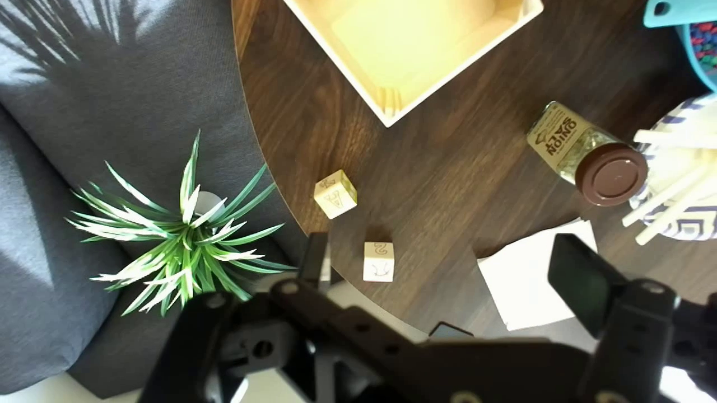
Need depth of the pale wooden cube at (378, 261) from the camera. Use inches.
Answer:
~16.4 in.
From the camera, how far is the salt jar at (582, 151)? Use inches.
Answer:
~11.8 in.
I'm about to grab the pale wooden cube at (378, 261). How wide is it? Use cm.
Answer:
~3.1 cm.
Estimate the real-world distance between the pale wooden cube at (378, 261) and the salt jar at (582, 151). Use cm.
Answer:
~20.8 cm.
